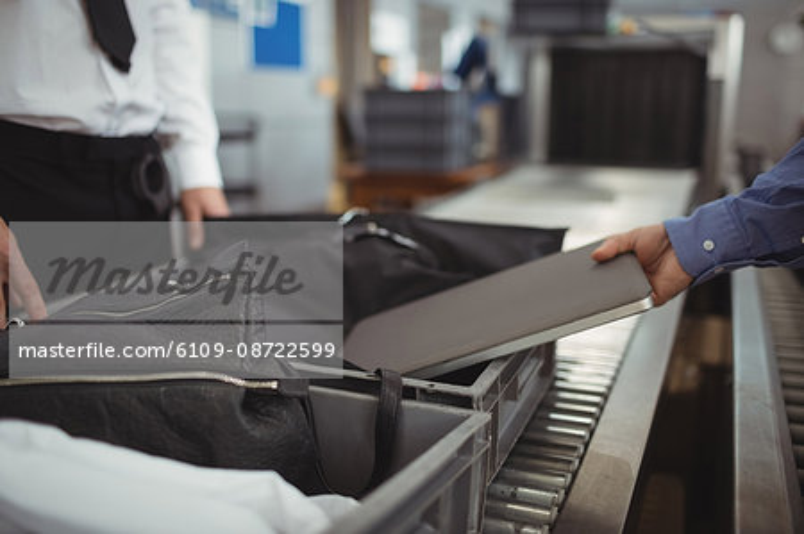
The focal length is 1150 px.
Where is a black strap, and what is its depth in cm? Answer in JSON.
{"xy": [379, 427], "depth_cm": 96.9}
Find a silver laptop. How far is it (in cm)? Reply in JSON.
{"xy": [499, 315], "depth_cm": 113.6}
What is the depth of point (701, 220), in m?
1.20
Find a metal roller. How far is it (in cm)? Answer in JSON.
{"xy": [520, 513], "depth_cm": 103.4}
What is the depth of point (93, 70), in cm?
137.8
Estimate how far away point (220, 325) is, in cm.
100.1
